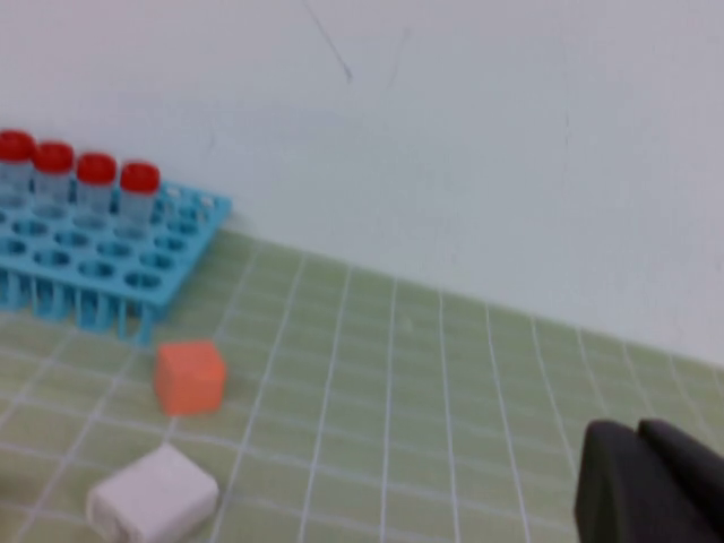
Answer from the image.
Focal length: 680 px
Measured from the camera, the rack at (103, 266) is 52.0 cm away.
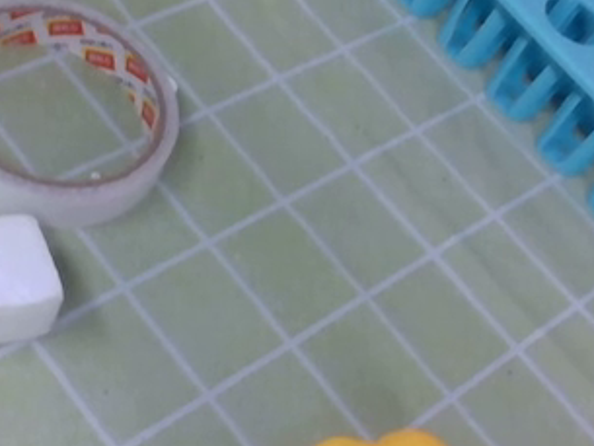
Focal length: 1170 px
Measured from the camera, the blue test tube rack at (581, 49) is 50.1 cm away.
